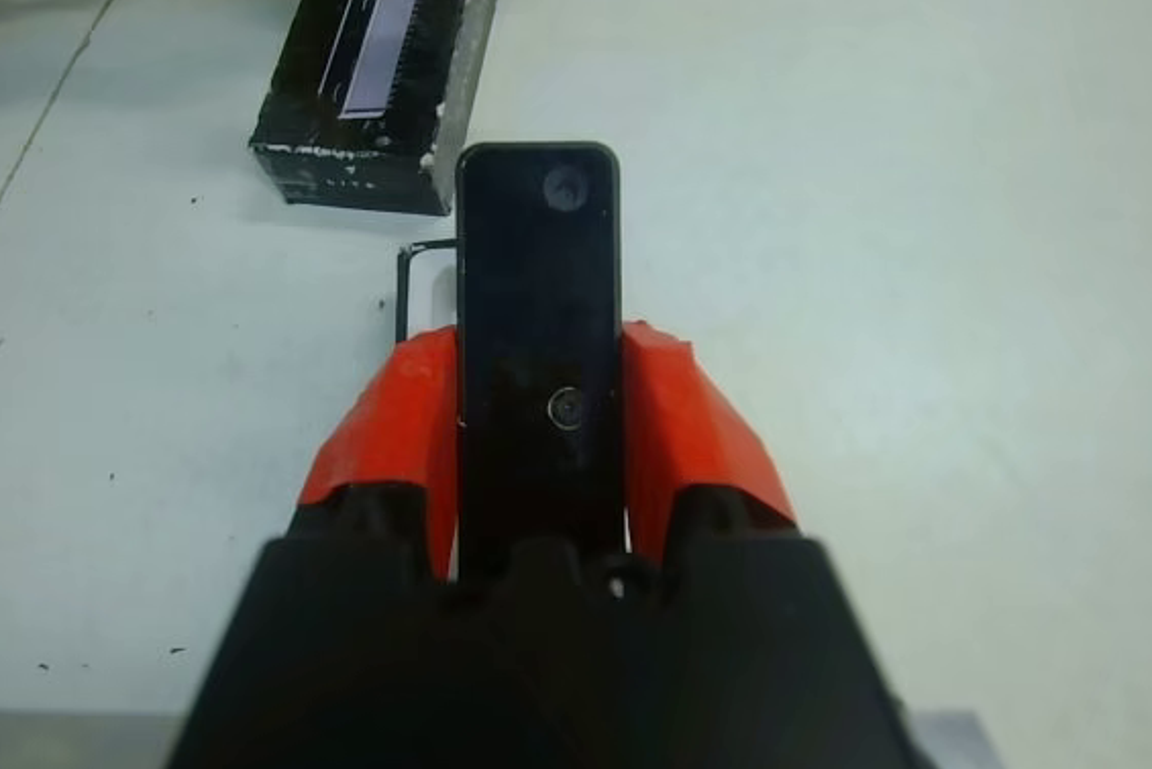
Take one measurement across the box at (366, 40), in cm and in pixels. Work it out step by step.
Real size ≈ 5.7 cm
Endpoints: (293, 24), (480, 66)
Size in pixels = sqrt((480 - 293)^2 + (66 - 24)^2) = 192 px
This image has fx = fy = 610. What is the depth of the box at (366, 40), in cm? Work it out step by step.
Depth = focal length * real size / size in pixels = 610 * 5.7 / 192 = 18.1 cm
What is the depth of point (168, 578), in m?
0.156
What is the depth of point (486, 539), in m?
0.107
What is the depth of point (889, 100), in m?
0.188
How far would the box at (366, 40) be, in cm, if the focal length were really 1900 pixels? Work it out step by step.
Depth = focal length * real size / size in pixels = 1900 * 5.7 / 192 = 56.4 cm
